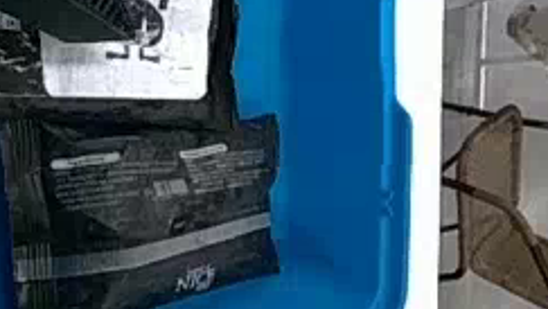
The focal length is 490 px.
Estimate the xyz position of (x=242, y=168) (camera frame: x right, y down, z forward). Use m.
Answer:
(-0.016, 0.007, 0.254)

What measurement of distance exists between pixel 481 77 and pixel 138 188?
210.0cm

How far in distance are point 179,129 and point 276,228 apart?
9.9 centimetres

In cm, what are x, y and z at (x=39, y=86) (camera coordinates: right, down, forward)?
(-8.3, -2.4, 18.1)

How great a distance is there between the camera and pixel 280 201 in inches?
11.68

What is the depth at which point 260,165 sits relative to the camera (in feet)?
0.861

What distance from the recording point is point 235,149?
0.250m

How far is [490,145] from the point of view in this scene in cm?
131.8

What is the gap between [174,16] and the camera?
0.215m

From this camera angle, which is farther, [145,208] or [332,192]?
[332,192]

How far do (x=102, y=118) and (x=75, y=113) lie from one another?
0.011m

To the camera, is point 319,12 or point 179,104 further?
point 319,12

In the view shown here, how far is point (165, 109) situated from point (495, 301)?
277.3 centimetres

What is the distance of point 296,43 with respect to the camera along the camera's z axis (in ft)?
0.946

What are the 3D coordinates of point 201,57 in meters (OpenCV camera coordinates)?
(-0.032, -0.043, 0.225)

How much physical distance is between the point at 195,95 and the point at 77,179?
0.199ft

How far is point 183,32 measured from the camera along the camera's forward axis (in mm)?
218

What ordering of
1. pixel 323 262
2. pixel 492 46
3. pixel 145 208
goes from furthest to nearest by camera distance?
pixel 492 46 → pixel 323 262 → pixel 145 208

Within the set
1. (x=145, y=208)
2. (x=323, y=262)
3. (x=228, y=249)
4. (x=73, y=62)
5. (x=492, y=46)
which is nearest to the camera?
(x=73, y=62)

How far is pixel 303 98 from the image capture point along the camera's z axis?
28.7 centimetres

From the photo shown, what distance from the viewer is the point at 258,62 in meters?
0.284

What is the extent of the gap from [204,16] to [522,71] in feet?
9.157

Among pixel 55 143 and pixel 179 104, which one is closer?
pixel 55 143
